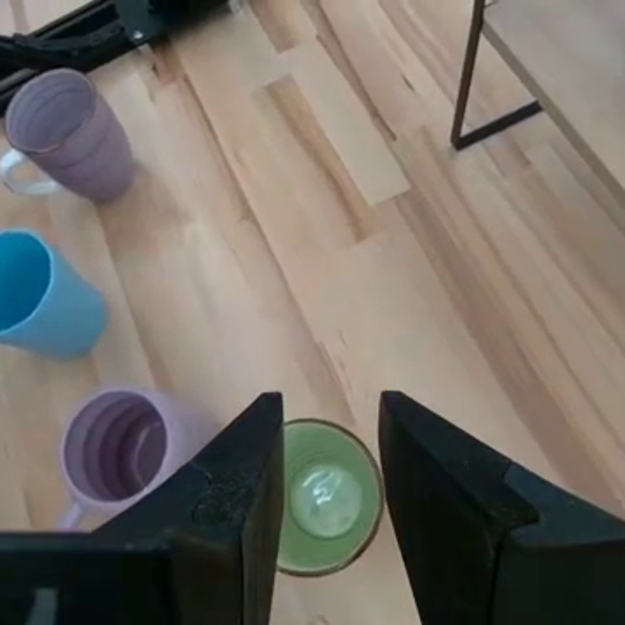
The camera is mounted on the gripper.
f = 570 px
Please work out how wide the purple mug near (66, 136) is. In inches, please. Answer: It measures about 4.0 in.
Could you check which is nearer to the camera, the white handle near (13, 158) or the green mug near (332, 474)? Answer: Closer: the green mug
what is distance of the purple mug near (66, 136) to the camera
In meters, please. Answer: I'd say 0.496 m.
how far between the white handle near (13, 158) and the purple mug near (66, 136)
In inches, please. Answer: roughly 1.9 in
